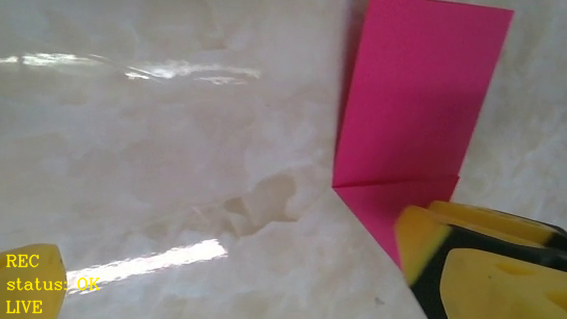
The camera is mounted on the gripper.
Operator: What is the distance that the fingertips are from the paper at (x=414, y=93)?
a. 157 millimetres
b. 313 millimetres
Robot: a. 157 millimetres
